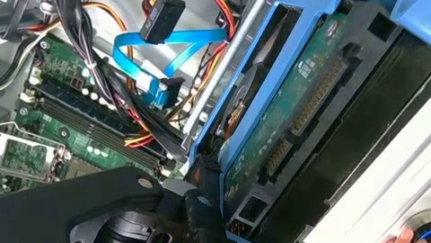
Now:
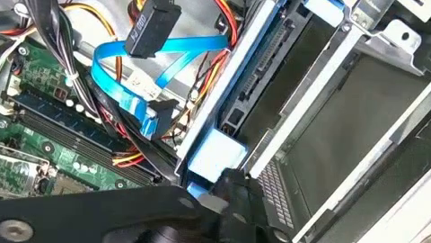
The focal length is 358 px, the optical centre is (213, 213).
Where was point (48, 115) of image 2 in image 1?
[66, 102]
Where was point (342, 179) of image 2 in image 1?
hidden
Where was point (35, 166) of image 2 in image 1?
[52, 149]
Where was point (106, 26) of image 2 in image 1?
[119, 22]
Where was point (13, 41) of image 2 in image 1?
[36, 36]
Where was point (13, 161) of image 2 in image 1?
[32, 145]
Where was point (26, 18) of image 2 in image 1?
[49, 15]
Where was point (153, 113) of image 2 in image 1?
[164, 88]
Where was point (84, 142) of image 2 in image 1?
[97, 128]
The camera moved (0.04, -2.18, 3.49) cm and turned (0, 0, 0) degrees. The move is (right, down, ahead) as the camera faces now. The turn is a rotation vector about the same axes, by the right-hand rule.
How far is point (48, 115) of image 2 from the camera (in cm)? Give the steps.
Same point in image 1: (66, 102)
Lens distortion: small
Without the rotation = (66, 102) rotated by (0, 0, 0) degrees = (66, 102)
Shift in x = 66 - 48 = 18 px
Pixels from centre = 66 - 213 = -147 px
Depth = (focal length · move right - pixels from centre · move ahead) / shift = (358 · 0.04 - (-147) · 3.49) / 18 = (14.32 - (-513.03)) / 18 = 527.35 / 18 = 29.3 cm
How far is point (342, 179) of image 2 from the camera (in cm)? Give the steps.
Same point in image 1: hidden, so can't triangulate
Depth ≈ 23.0 cm
